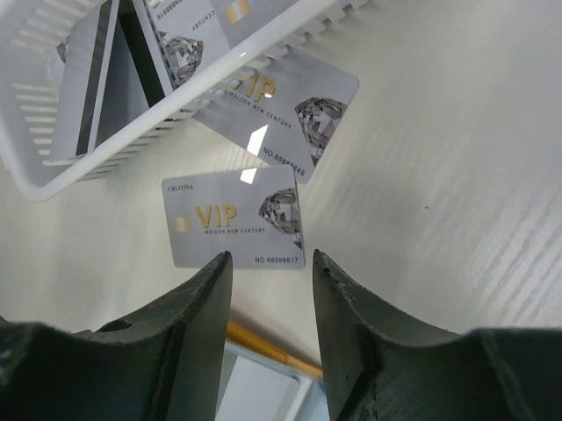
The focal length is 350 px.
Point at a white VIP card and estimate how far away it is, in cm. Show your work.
Pixel: (241, 212)
Opposite edges: (227, 172), (238, 267)
Apparent size = sqrt((238 - 227)^2 + (267 - 172)^2) = 96 px
Actual size: about 5.2 cm
Depth = focal length * actual size / apparent size = 350 * 5.2 / 96 = 19.0 cm
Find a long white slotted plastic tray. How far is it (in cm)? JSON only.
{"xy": [33, 26], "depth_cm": 19.4}
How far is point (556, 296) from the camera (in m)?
0.132
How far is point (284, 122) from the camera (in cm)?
16.6
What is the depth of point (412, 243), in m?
0.151
